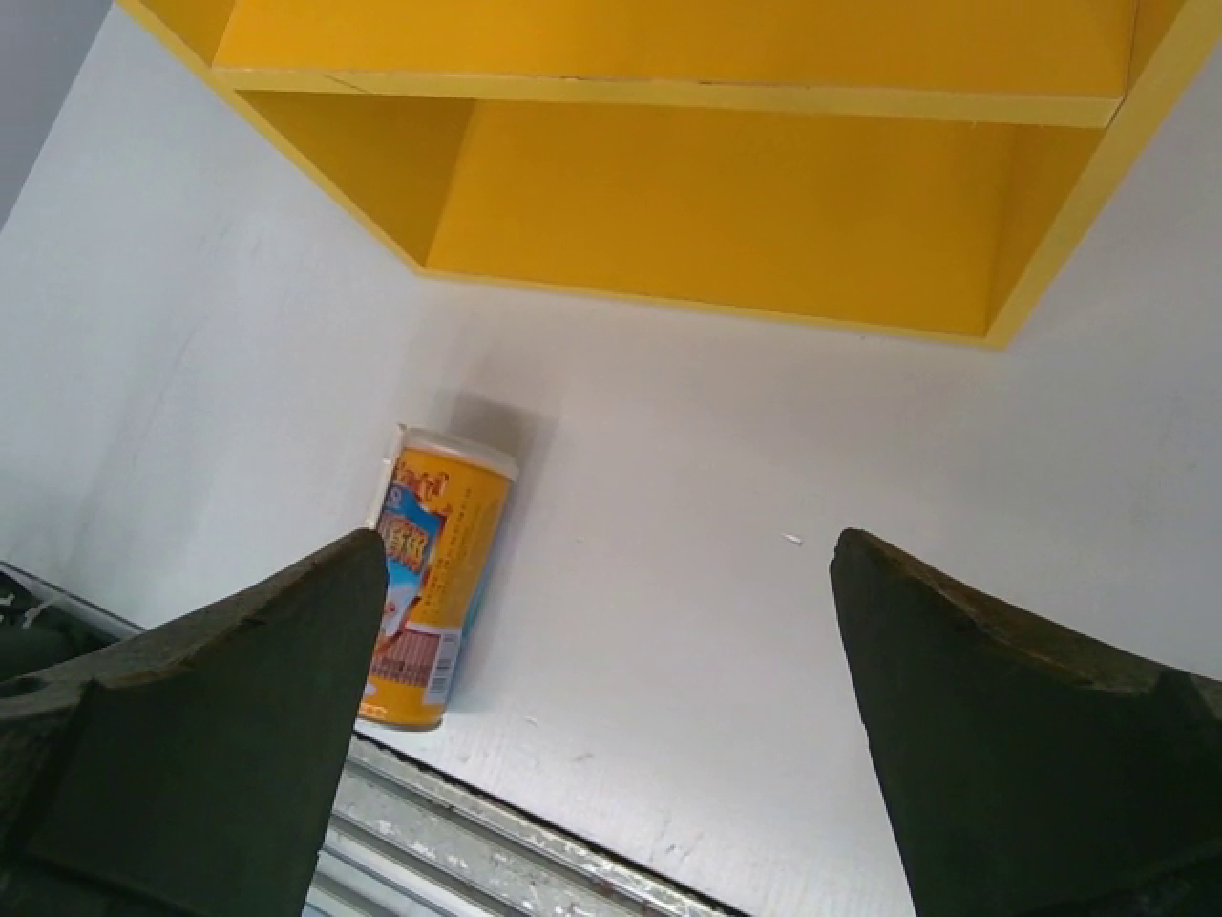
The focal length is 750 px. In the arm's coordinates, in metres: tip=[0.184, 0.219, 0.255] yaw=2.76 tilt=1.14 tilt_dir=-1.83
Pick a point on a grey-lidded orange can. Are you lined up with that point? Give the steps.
Grey-lidded orange can: at (447, 491)
Going straight down, the gripper lands at: (728, 595)
Offset right in the image ≈ -0.130 m
Offset up in the image ≈ 0.050 m
Image right, in the arm's axes = (cos(yaw), sin(yaw)) = (cos(2.76), sin(2.76)) = (-0.928, 0.372)
Image up, in the arm's axes = (-sin(yaw), cos(yaw)) = (-0.372, -0.928)
Move = offset right × image right + offset up × image up = -0.130 × (-0.928, 0.372) + 0.050 × (-0.372, -0.928) = (0.102, -0.095) m
New position = tip + move = (0.184, 0.219) + (0.102, -0.095) = (0.286, 0.124) m
Length of the move = √(0.102² + (-0.095)²) = 0.139 m
Lined up (within 0.02 m)? 0.139 ≥ 0.02, so no
